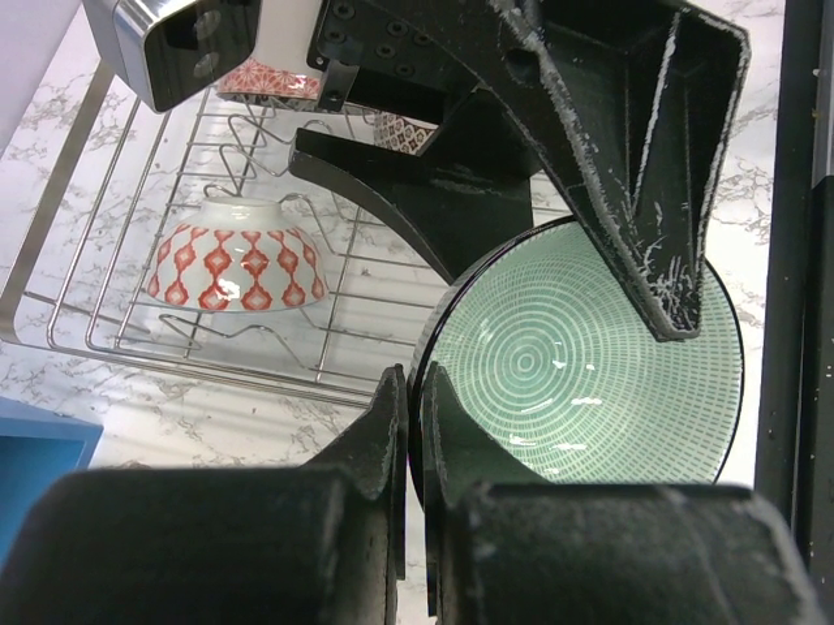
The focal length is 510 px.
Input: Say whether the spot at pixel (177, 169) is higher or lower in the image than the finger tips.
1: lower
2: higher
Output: 2
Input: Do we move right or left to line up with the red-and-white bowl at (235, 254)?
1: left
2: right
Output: 1
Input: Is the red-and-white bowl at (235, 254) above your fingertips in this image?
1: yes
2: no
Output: 1
